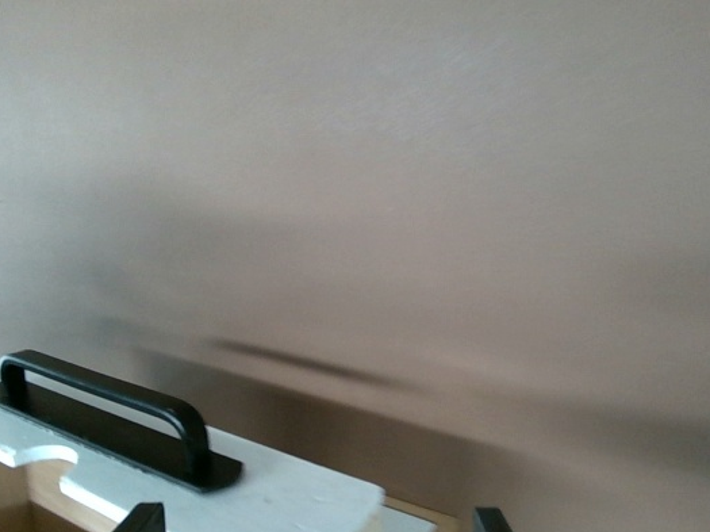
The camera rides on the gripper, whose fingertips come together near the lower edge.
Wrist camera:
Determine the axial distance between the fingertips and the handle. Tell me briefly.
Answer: 14.4 centimetres or so.
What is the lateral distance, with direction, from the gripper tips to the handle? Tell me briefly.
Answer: 18.7 centimetres left to line up with the handle.
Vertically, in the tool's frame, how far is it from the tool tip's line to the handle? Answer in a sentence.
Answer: Moving 2.1 centimetres up aligns it.
